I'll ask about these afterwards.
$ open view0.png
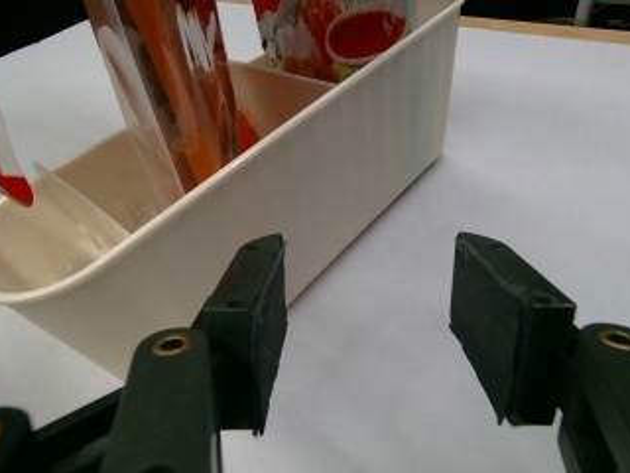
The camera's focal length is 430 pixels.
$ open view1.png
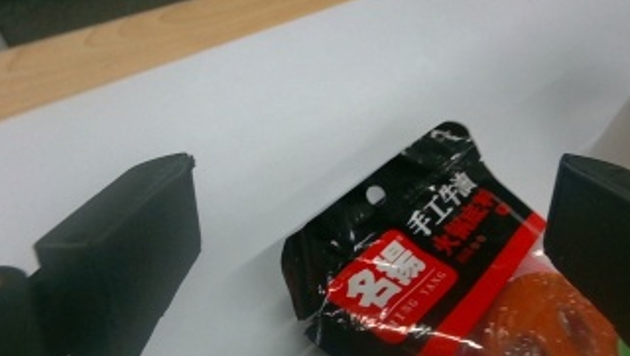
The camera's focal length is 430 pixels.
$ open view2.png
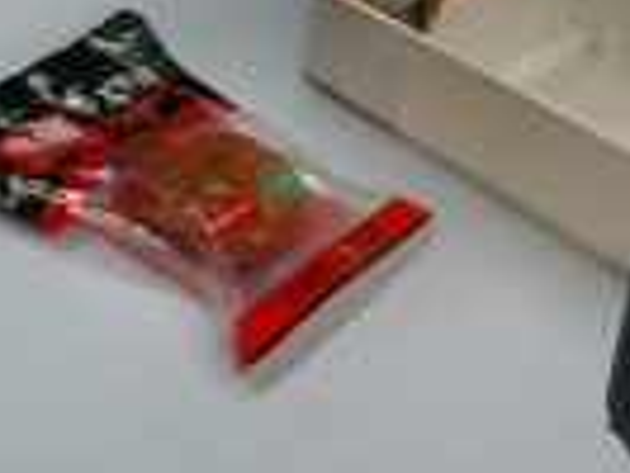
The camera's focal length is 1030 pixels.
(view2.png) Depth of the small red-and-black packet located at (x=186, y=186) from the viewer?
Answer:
approximately 35.0 centimetres
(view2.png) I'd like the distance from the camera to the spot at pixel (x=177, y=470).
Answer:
approximately 29.0 centimetres
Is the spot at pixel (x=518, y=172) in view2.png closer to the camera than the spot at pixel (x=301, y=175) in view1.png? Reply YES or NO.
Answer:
NO
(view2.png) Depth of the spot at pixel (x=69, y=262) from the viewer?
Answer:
approximately 34.2 centimetres
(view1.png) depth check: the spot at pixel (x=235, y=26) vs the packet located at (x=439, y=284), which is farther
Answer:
the spot at pixel (x=235, y=26)
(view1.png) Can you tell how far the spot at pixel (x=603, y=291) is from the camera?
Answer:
approximately 7.7 centimetres
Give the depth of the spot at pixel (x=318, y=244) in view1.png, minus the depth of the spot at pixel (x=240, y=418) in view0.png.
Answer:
7.9 centimetres
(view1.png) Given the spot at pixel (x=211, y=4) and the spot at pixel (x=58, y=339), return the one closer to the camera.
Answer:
the spot at pixel (x=58, y=339)
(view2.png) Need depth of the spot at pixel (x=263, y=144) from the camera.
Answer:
approximately 38.3 centimetres
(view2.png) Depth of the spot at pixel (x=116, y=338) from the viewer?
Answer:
approximately 32.2 centimetres
